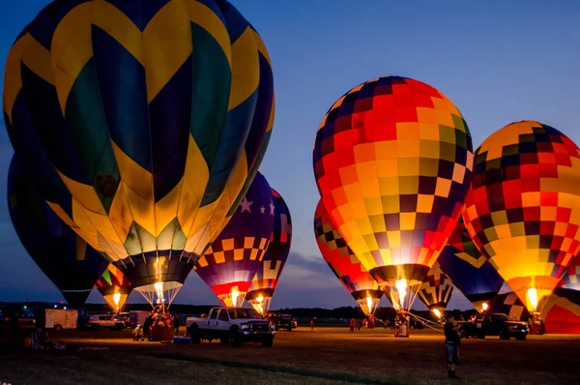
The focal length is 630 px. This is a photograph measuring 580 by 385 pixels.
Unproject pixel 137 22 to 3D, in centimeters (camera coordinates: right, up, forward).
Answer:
(-441, 492, 1839)

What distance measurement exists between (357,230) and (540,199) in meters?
9.87

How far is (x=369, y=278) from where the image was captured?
127ft

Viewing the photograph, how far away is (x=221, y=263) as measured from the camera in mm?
33531

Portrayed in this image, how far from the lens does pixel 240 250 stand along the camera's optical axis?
33.5 metres

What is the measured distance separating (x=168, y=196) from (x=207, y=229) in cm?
224

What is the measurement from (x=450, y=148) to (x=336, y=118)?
5079mm

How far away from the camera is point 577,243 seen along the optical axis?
30719 millimetres

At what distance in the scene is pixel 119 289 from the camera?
4356cm

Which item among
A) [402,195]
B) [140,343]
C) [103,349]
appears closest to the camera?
[103,349]

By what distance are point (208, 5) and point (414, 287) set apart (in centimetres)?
1371

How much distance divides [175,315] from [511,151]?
59.6ft

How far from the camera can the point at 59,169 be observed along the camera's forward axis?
762 inches

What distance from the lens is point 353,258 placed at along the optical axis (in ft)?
126

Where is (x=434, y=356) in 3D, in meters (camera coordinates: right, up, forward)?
(3.49, -3.96, 15.34)

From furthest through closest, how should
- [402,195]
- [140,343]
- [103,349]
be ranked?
[402,195] → [140,343] → [103,349]

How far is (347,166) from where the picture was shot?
87.5 ft

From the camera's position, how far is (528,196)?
30422 mm

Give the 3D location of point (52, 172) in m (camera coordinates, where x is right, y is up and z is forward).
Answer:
(-7.37, 0.62, 19.70)

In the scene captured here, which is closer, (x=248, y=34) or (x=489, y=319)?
(x=248, y=34)

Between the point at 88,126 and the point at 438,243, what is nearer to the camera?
the point at 88,126

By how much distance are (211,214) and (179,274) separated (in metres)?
2.18

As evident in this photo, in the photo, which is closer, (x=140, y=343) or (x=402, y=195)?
(x=140, y=343)
